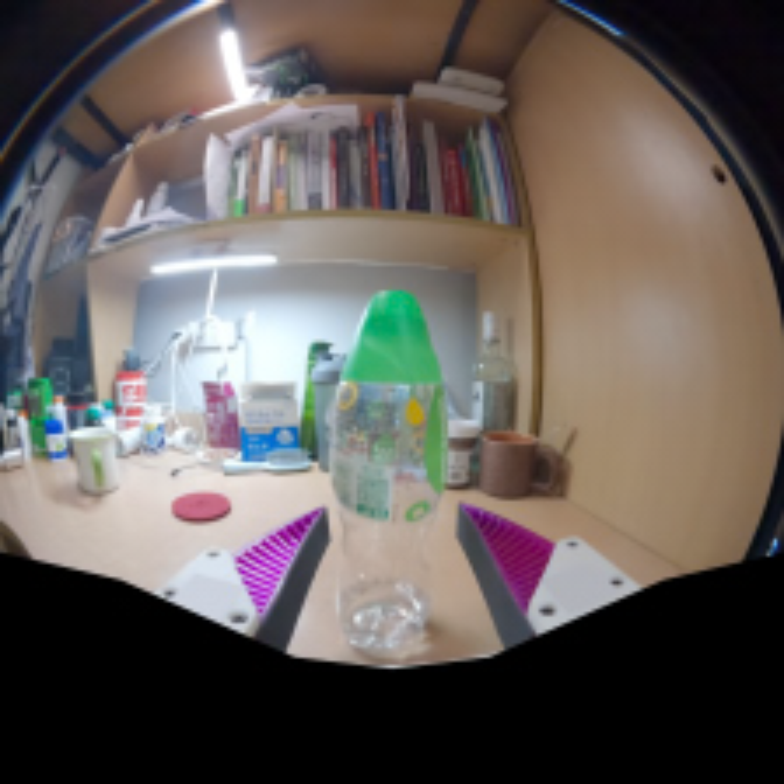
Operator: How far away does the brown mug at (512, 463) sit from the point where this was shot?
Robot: It's 43.5 cm away.
